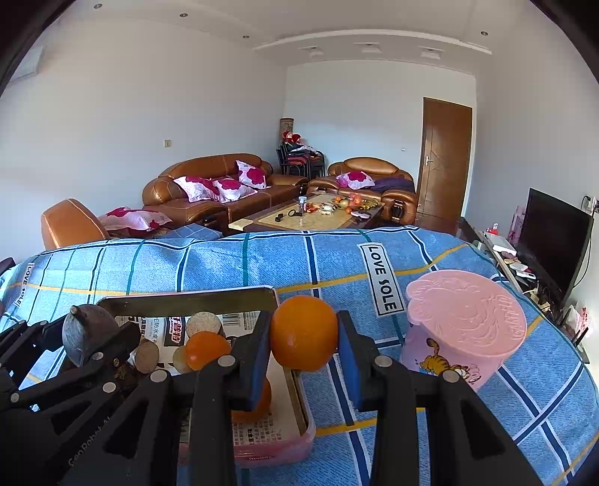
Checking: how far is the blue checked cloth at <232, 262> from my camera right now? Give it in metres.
roughly 0.26 m
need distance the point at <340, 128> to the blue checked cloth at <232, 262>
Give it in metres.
roughly 4.11 m
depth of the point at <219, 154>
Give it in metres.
roughly 2.83 m
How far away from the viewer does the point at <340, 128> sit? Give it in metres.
roughly 3.59 m
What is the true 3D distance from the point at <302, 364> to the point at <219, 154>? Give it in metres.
roughly 3.31 m
